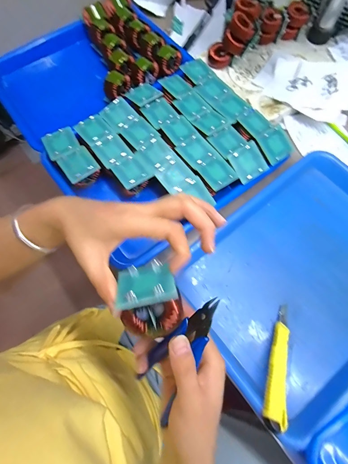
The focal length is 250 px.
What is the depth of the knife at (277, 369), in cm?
29.4
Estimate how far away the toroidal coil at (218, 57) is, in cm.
45.2
